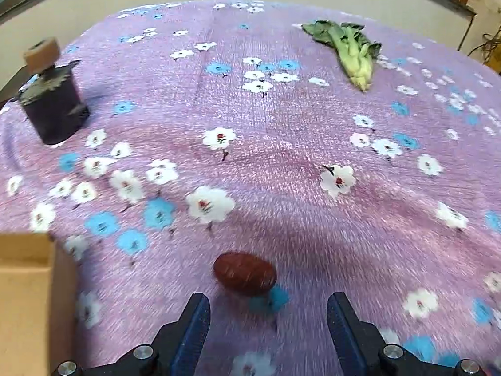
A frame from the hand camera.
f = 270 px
If the robot picked up the green leafy vegetable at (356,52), it would carry it to the dark red date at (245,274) by moving it to the left in the frame.
the depth move for the dark red date to reach the green leafy vegetable, relative to the camera, is farther
Vertical direction of the dark red date from the green leafy vegetable in the frame: down
